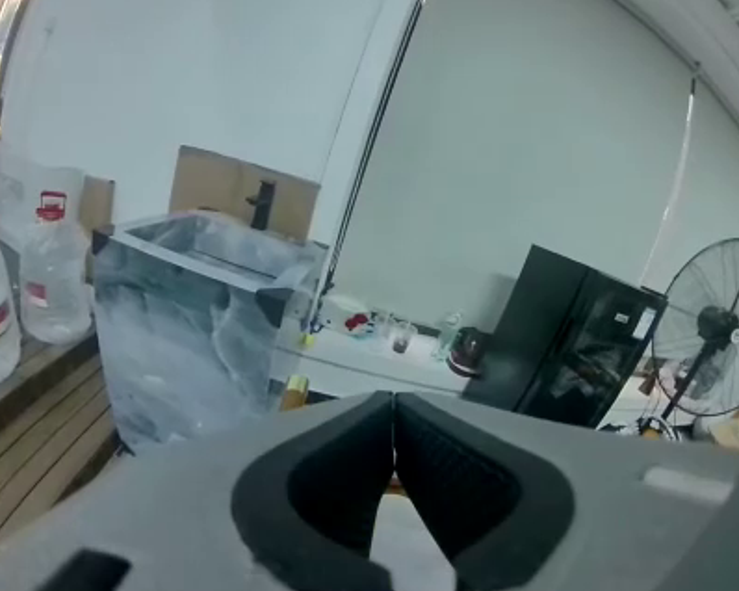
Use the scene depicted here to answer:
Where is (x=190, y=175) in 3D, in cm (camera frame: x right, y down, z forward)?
(-71.3, -44.6, 94.3)

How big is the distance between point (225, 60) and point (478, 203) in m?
1.219

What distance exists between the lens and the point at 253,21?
2.390ft

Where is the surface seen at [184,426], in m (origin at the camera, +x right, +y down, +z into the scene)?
(-0.512, 0.375, 0.694)

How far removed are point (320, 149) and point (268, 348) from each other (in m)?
0.712

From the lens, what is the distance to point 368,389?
1310 millimetres

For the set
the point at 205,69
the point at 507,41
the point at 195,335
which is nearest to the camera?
the point at 195,335

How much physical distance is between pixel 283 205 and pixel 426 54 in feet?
2.950

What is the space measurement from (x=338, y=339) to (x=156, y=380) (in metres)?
0.745

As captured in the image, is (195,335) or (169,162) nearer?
(195,335)

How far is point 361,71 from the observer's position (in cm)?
79.3

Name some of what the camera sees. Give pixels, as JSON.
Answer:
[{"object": "fan", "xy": [721, 318]}]

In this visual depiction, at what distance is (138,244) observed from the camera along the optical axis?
527mm

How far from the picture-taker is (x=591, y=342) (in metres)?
0.723

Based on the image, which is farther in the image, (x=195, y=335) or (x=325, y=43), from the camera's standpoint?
(x=325, y=43)

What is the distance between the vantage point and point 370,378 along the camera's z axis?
4.218 feet

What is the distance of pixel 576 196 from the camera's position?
112.1cm

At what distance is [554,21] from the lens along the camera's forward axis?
0.793m
